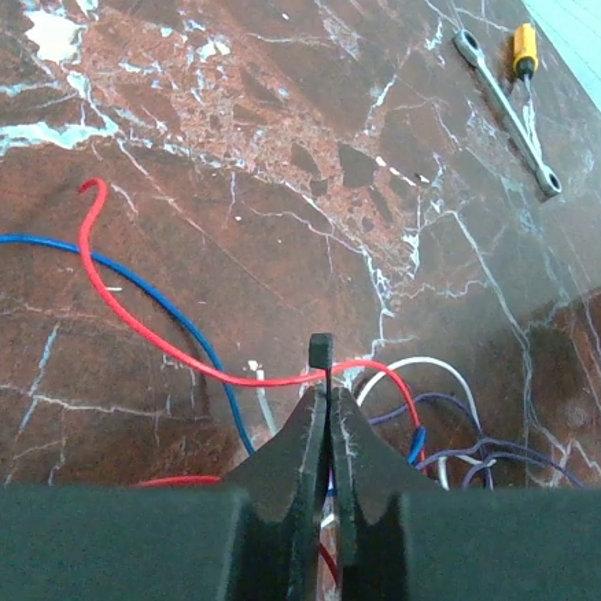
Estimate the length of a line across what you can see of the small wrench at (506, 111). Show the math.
Physical size ≈ 13.4 cm
Edge pixels: (459, 32), (556, 194)
Size in the image = √((556 − 459)² + (194 − 32)²) = 189 px
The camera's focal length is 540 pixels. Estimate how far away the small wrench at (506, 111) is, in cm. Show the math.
Depth = focal length × physical size / size in the image = 540 × 13.4 / 189 = 38.3 cm
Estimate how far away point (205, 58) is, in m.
0.21
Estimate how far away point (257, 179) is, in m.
0.20
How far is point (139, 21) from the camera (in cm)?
19.4
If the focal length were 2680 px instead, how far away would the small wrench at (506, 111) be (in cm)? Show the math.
Depth = focal length × physical size / size in the image = 2680 × 13.4 / 189 = 190.0 cm
